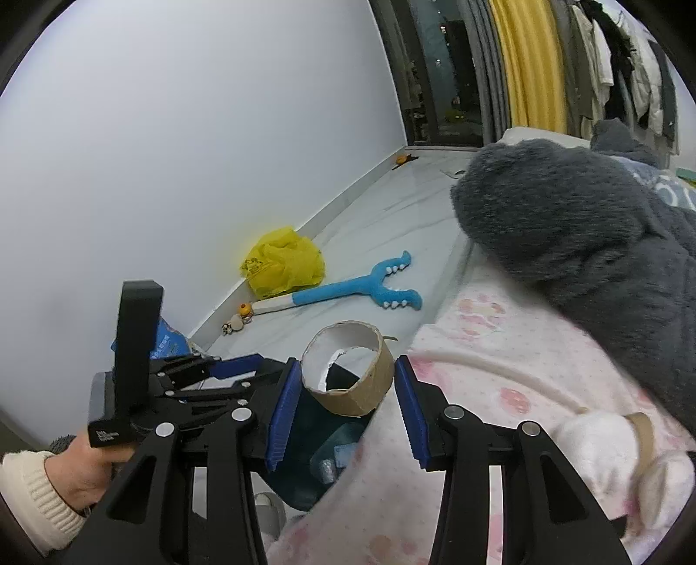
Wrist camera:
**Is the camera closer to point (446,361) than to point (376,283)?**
yes

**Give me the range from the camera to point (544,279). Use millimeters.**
196

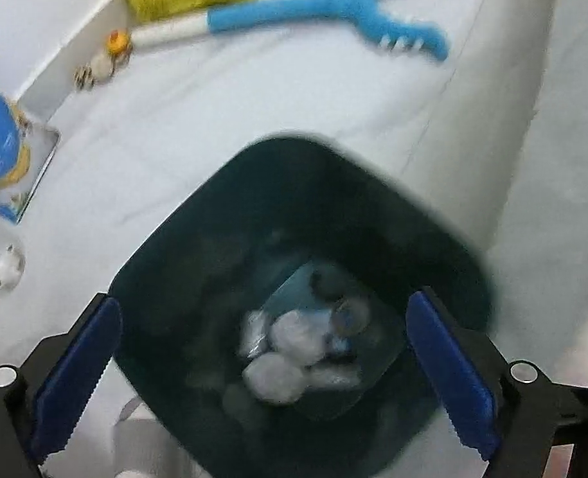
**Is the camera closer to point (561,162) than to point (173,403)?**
yes

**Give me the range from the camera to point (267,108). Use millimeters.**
635

